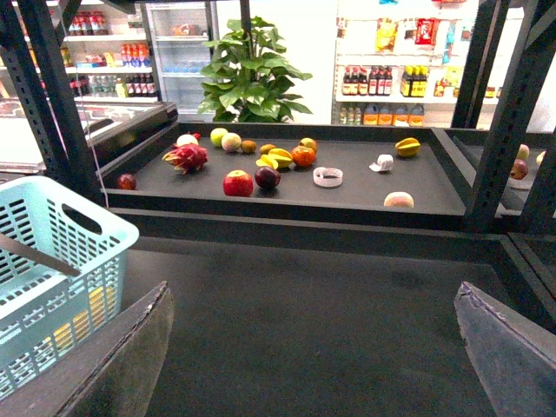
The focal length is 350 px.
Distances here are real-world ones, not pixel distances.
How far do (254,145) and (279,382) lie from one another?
1025mm

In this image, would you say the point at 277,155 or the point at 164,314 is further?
the point at 277,155

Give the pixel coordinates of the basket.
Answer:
[52, 261]

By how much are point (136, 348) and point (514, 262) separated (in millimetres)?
792

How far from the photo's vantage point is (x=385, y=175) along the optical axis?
1197 millimetres

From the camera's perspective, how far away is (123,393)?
74mm

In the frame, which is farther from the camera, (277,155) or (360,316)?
(277,155)

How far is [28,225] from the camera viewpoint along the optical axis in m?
0.66

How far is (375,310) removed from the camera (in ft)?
2.20

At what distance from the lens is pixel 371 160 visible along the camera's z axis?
4.334ft

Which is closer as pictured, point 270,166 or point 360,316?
point 360,316

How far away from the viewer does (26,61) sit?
76.5 cm

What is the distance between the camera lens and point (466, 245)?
2.527 ft

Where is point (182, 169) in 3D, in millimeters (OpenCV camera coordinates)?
(-346, -155, 1255)

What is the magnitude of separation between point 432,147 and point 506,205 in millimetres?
520

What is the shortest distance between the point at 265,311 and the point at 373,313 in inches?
8.22

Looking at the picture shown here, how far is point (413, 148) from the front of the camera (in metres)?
1.33

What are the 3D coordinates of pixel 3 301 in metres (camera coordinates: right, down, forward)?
(-0.501, 0.162, 0.626)
